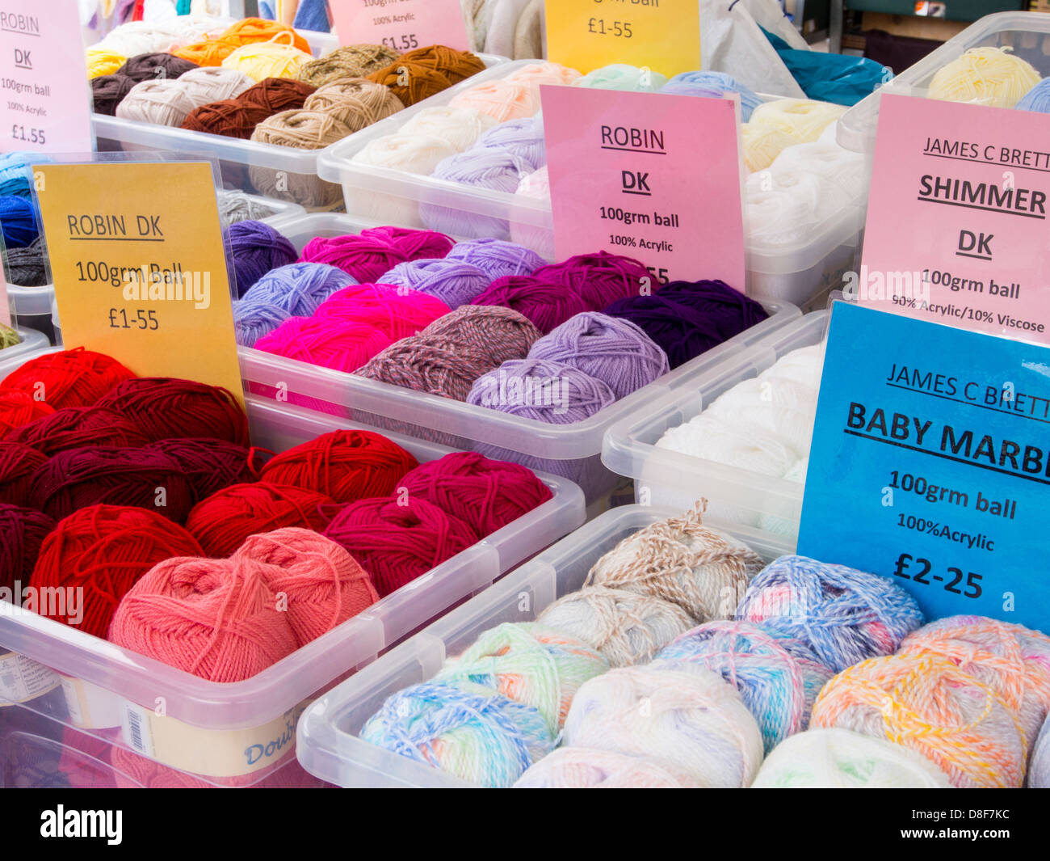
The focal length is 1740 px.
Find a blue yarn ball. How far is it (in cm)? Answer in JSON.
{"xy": [462, 731], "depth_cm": 108.9}
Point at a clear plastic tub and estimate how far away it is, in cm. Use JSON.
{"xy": [463, 415], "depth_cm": 148.0}
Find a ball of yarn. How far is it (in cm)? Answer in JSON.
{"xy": [930, 717], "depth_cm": 105.0}
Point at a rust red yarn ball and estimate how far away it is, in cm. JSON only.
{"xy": [106, 559], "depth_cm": 125.5}
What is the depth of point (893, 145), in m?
1.40
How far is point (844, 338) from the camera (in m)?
1.18
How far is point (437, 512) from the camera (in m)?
1.33
